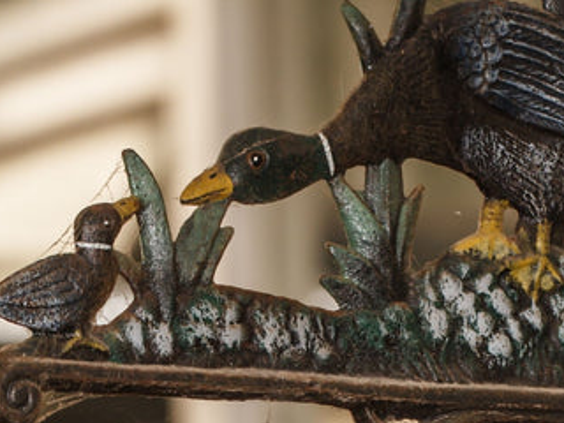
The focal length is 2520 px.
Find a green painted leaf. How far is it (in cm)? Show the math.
Location: (154, 231)
Opposite edges: (134, 150), (170, 316)
Span in pixels = √((170 − 134)² + (316 − 150)²) = 170 px
True span ≈ 4.1 cm
Depth = focal length × true span ÷ span in pixels = 2520 × 4.1 ÷ 170 = 60.8 cm
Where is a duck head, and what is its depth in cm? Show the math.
Location: (261, 168)
Opposite edges: (182, 192), (328, 150)
Span in pixels = √((328 − 182)² + (192 − 150)²) = 152 px
True span ≈ 3.7 cm
Depth = focal length × true span ÷ span in pixels = 2520 × 3.7 ÷ 152 = 61.3 cm
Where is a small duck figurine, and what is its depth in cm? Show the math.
Location: (69, 279)
Opposite edges: (27, 325), (138, 200)
Span in pixels = √((138 − 27)² + (325 − 200)²) = 167 px
True span ≈ 3.9 cm
Depth = focal length × true span ÷ span in pixels = 2520 × 3.9 ÷ 167 = 58.9 cm
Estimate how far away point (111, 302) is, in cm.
61.5
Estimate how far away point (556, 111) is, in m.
0.645
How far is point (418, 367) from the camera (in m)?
0.631
